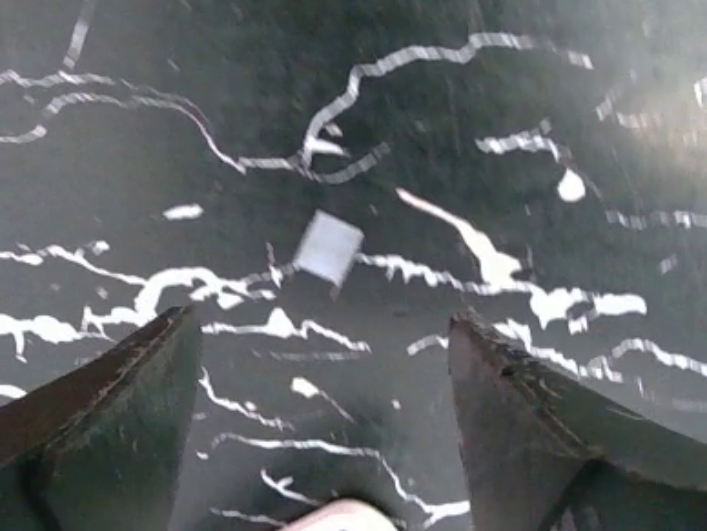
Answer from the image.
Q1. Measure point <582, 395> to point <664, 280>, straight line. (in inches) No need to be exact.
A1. 3 inches.

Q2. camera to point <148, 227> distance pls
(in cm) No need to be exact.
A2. 19 centimetres.

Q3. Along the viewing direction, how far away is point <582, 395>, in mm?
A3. 100 millimetres.

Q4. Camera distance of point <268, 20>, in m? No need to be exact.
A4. 0.16 metres.

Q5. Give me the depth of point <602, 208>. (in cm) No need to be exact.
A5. 16 centimetres.

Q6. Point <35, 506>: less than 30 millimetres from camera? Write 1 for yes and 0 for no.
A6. 0

